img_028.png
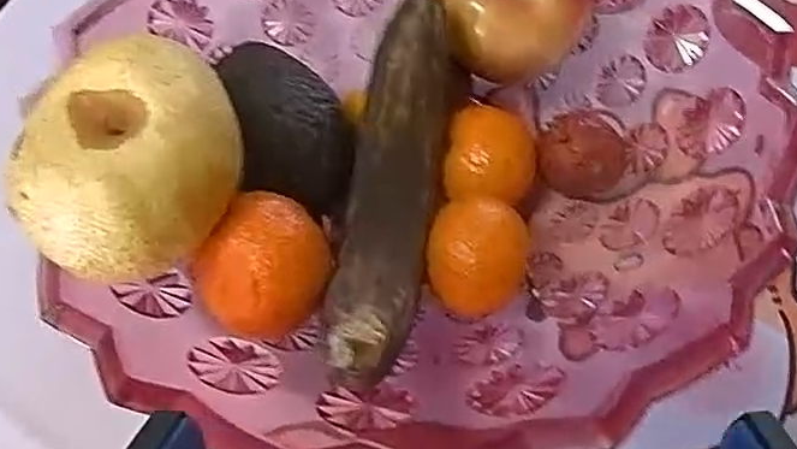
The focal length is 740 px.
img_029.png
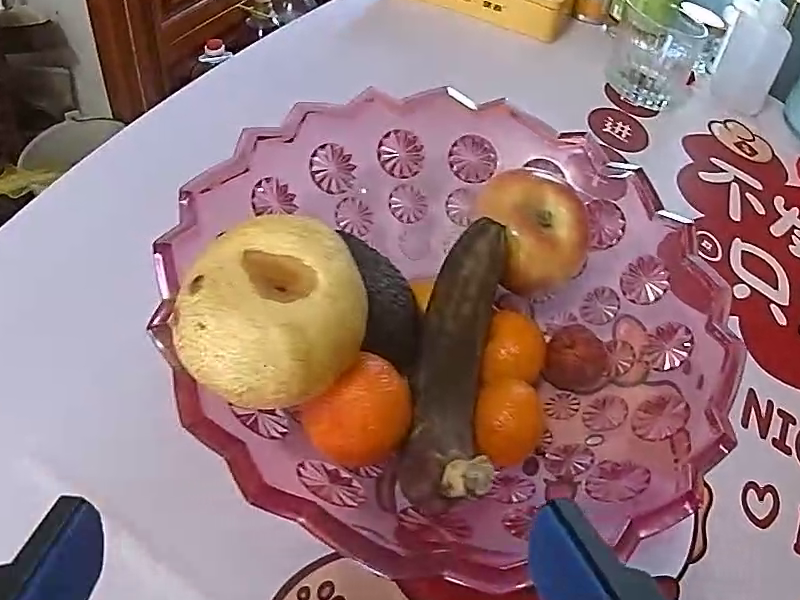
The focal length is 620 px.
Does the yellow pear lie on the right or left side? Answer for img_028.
left
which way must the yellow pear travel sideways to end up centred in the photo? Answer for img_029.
right
